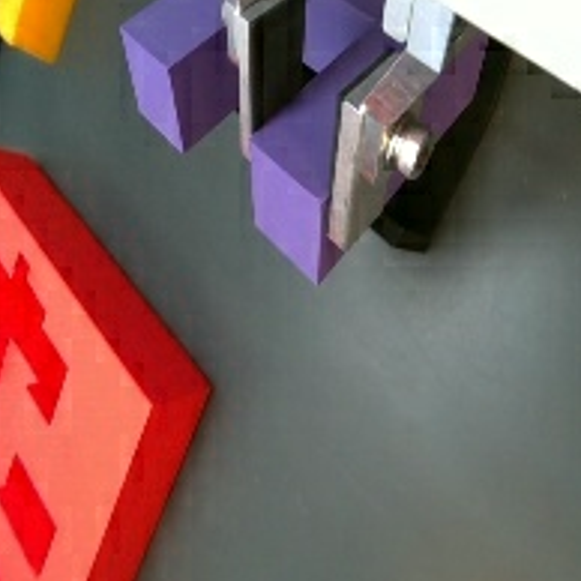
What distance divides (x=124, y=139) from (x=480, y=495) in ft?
0.907

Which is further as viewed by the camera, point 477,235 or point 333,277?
point 333,277

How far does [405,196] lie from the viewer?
0.224 meters

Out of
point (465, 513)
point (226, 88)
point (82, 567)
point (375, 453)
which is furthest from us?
point (82, 567)

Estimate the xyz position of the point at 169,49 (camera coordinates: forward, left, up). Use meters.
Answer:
(0.179, 0.047, 0.071)

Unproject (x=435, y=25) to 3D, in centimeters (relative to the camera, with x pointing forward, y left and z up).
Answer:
(10.1, -3.2, 4.3)

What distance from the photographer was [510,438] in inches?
8.27

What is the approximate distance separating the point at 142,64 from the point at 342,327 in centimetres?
13.6

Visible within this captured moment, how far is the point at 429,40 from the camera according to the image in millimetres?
104

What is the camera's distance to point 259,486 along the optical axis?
0.274 meters

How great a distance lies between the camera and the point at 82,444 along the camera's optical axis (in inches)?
10.61

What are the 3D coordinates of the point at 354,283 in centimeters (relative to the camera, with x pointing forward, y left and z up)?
(24.4, -3.3, 0.3)

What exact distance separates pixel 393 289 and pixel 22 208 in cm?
24.9

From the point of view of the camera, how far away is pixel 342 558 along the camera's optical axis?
0.249m

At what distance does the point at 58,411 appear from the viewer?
28.1cm

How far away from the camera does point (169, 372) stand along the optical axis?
27.1 centimetres

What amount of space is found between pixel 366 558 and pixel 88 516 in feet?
0.514

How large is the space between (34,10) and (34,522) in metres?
0.275

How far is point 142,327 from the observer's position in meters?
0.289

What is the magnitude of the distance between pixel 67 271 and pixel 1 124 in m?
0.194

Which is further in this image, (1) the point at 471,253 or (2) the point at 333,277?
(2) the point at 333,277

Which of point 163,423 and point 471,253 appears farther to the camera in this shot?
point 163,423

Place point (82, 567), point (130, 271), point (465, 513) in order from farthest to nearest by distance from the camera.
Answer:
point (130, 271)
point (82, 567)
point (465, 513)
